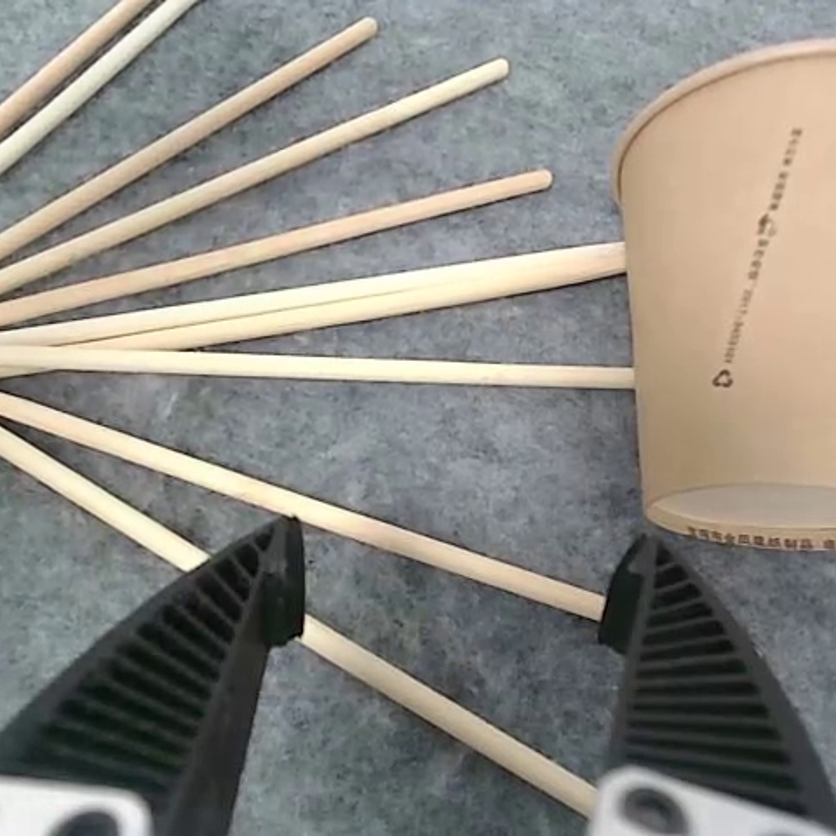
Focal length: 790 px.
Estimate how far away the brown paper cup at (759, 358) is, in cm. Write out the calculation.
Actual size ≈ 9.3 cm
Endpoints: (759, 51), (759, 546)
Apparent size = 546 - 51 = 495 px
Distance = focal length · actual size / apparent size = 790 · 9.3 / 495 = 14.8 cm
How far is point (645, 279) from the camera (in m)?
0.164
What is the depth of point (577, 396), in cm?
19.1
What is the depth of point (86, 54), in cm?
23.6
